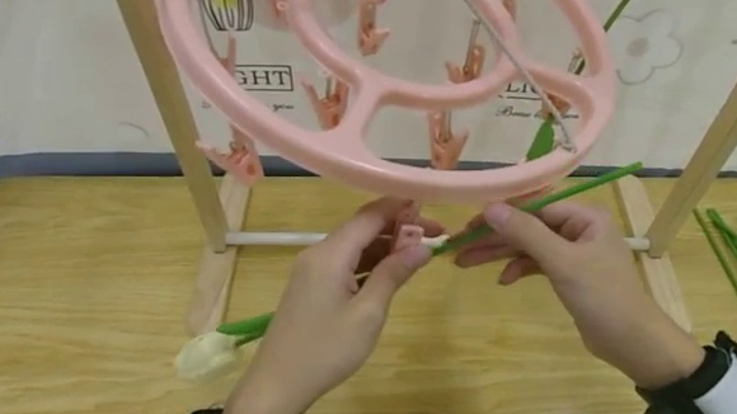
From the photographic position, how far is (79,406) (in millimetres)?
545

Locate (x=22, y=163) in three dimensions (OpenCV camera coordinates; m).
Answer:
(-0.349, -0.050, 0.692)

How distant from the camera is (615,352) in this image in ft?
1.083

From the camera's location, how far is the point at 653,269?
599 millimetres

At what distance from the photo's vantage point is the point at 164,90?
46.0cm

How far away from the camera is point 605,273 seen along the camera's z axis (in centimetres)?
32.6

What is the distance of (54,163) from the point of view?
70.0cm

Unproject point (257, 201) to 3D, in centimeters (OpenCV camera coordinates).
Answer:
(-11.5, -0.7, 69.5)

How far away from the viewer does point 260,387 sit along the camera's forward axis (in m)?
0.329

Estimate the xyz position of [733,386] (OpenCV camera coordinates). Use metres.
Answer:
(0.182, 0.100, 0.303)

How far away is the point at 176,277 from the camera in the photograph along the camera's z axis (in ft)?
2.046

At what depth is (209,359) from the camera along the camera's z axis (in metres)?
0.421

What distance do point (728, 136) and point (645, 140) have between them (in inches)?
7.67
